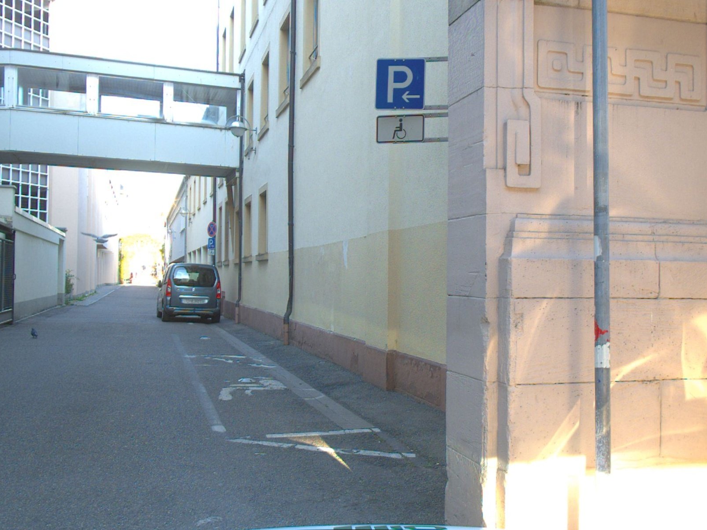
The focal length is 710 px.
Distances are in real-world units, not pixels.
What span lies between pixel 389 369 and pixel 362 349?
1350 mm

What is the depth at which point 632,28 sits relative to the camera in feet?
10.7

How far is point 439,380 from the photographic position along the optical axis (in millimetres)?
6779

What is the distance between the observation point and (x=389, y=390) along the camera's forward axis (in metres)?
7.97

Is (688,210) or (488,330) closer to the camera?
(488,330)

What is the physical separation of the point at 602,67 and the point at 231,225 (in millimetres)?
21027

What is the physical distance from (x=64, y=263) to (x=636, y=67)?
30.8 metres

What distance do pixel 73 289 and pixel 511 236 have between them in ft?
119

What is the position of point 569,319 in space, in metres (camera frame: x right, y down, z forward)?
(0.91, 0.22, 3.02)

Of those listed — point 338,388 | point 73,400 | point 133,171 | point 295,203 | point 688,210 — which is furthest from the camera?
point 133,171

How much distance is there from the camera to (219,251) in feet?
93.4

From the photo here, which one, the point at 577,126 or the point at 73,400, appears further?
the point at 73,400

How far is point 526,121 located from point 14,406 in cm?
600

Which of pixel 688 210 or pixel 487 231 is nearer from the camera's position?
pixel 487 231

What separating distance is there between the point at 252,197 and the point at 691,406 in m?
16.9

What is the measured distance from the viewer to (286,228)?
581 inches

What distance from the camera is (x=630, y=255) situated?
3.14 metres

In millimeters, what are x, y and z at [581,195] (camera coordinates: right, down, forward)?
(1012, -295, 3164)

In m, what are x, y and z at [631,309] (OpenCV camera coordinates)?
(1.22, 0.19, 3.13)

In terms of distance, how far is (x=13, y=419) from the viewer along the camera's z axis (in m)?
6.37

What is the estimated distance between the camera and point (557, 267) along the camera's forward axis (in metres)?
3.01

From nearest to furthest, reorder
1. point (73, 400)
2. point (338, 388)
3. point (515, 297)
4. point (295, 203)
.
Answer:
point (515, 297) → point (73, 400) → point (338, 388) → point (295, 203)

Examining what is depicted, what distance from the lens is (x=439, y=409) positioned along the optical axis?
22.1 ft
